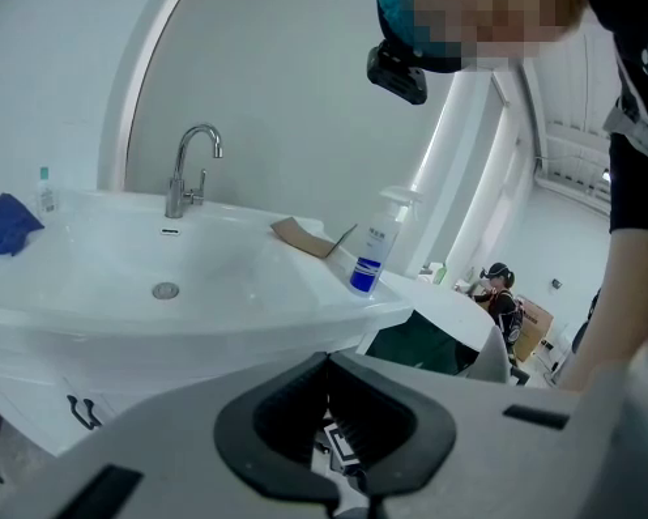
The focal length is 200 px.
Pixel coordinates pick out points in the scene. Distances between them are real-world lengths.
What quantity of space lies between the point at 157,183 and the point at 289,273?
2.078 feet

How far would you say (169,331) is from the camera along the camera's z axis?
6.90 inches

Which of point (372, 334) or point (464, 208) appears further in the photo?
point (464, 208)

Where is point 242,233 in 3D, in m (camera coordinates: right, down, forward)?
(-0.241, -0.077, 0.555)

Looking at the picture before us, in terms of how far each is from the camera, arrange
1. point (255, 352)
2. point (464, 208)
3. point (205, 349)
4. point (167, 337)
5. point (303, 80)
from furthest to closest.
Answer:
point (464, 208)
point (303, 80)
point (255, 352)
point (205, 349)
point (167, 337)

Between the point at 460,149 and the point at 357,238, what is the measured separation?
0.940m

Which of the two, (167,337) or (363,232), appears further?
(363,232)

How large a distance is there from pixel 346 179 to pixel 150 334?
1.013 metres

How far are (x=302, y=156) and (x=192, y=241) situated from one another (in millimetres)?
597

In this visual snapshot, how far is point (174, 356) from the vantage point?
18.7 centimetres

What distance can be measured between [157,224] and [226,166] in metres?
0.377

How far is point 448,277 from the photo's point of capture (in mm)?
1977

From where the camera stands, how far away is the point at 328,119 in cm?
78.6

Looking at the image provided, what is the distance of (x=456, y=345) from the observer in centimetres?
66.0

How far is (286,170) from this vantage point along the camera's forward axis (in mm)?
816

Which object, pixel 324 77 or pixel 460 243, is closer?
pixel 324 77

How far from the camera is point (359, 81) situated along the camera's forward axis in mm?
748

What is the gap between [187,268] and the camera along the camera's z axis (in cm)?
45.2

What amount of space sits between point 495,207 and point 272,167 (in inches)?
118.35

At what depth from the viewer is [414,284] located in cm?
121.1

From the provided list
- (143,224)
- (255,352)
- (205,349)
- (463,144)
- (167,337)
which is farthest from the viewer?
(463,144)

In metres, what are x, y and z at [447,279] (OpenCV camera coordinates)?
(1.382, 0.220, 1.987)

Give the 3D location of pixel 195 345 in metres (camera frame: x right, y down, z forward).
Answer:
(-0.150, 0.101, 0.196)
